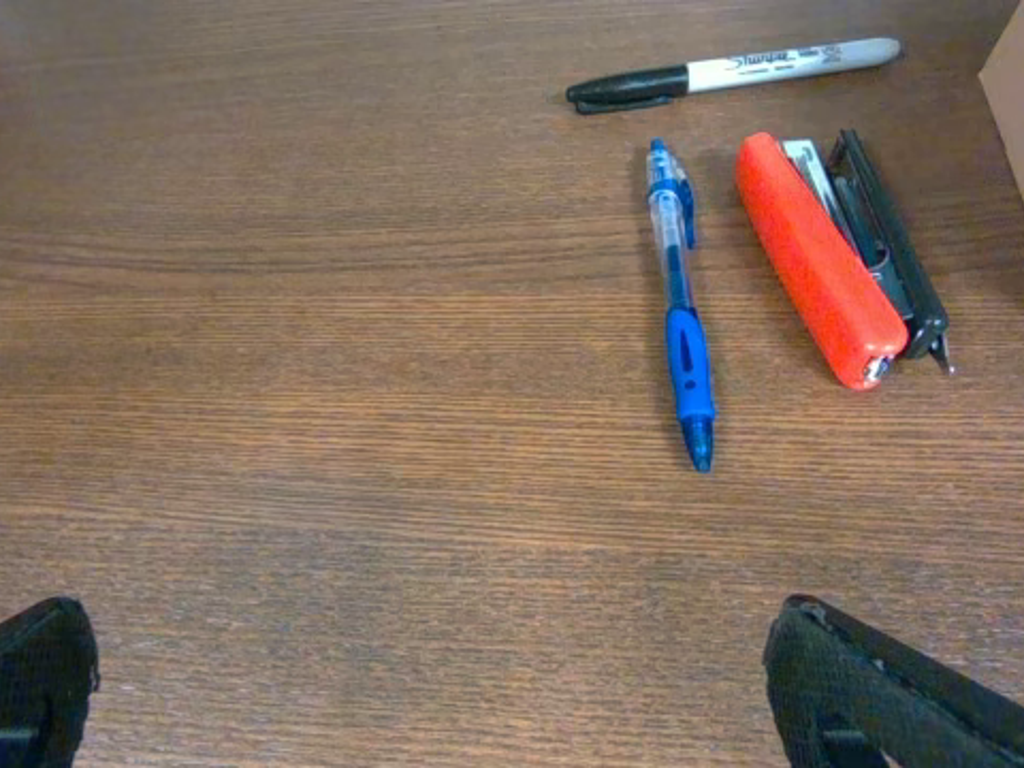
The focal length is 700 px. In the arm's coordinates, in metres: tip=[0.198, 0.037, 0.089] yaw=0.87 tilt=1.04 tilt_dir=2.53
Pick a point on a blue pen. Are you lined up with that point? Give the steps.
Blue pen: pixel (673, 190)
Going straight down, the gripper lands at: (496, 727)
Error right in the image ≈ 0.074 m
Error up in the image ≈ 0.179 m
Image right, in the arm's axes = (cos(yaw), sin(yaw)) = (cos(0.87), sin(0.87)) = (0.645, 0.764)
Image up, in the arm's axes = (-sin(yaw), cos(yaw)) = (-0.764, 0.645)
Move = error right * image right + error up * image up = 0.074 * (0.645, 0.764) + 0.179 * (-0.764, 0.645) = (-0.089, 0.172) m
Target = tip + move = (0.198, 0.037) + (-0.089, 0.172) = (0.109, 0.209) m
Distance to move = sqrt((-0.089)^2 + 0.172^2) = 0.194 m
Lined up (within 0.02 m)? 0.194 >= 0.02, so no
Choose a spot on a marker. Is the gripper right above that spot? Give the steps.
Marker: pixel (638, 88)
Going straight down, the gripper lands at: (496, 727)
Error right in the image ≈ 0.072 m
Error up in the image ≈ 0.245 m
Image right, in the arm's axes = (cos(yaw), sin(yaw)) = (cos(0.87), sin(0.87)) = (0.645, 0.764)
Image up, in the arm's axes = (-sin(yaw), cos(yaw)) = (-0.764, 0.645)
Move = error right * image right + error up * image up = 0.072 * (0.645, 0.764) + 0.245 * (-0.764, 0.645) = (-0.141, 0.213) m
Target = tip + move = (0.198, 0.037) + (-0.141, 0.213) = (0.057, 0.250) m
Distance to move = sqrt((-0.141)^2 + 0.213^2) = 0.255 m
Lined up (within 0.02 m)? 0.255 >= 0.02, so no
